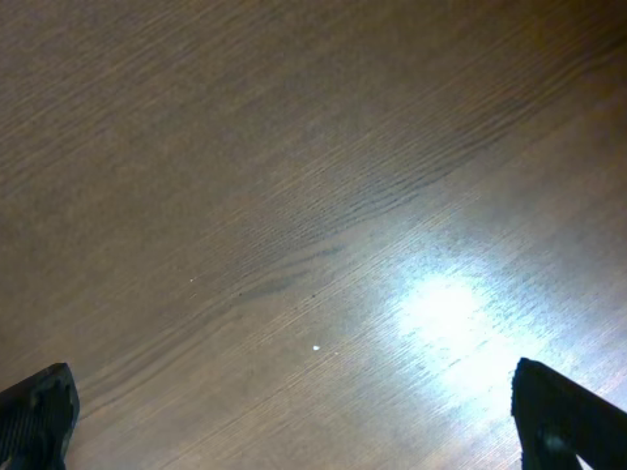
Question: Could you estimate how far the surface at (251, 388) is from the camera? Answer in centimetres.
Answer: Approx. 34.4 cm

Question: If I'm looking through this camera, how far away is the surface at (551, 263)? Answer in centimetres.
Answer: Approx. 39.9 cm

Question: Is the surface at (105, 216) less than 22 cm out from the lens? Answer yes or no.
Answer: No

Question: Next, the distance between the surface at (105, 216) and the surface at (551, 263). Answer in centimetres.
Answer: Approx. 38.1 cm

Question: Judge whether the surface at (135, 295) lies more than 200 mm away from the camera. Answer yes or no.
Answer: Yes

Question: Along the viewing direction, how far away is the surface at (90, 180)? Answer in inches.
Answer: Approx. 11.3 in

